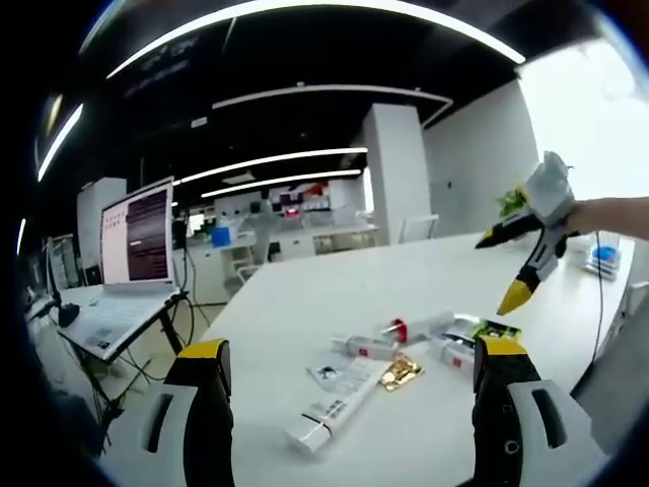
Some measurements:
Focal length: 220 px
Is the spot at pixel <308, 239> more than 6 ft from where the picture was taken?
Yes.

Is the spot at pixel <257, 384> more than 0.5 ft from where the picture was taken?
Yes.

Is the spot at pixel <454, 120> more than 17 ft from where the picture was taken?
No.

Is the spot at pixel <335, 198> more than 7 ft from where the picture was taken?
Yes.

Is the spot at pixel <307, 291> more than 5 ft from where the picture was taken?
No.

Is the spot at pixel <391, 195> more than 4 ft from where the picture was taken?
Yes.

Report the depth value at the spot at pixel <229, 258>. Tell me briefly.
I'd estimate 8.1 ft.

